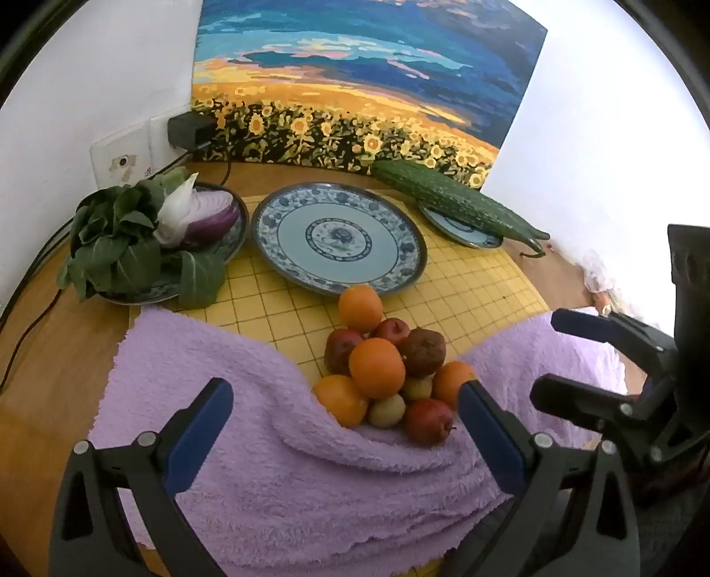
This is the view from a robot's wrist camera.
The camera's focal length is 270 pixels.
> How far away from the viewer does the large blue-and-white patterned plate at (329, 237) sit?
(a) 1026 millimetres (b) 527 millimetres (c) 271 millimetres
(c) 271 millimetres
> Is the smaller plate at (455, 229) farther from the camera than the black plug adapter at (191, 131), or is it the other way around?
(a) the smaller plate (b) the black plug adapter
(a) the smaller plate
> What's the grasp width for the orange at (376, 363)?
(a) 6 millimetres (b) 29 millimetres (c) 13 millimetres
(b) 29 millimetres
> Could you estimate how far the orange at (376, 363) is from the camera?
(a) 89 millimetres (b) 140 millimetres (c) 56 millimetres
(b) 140 millimetres
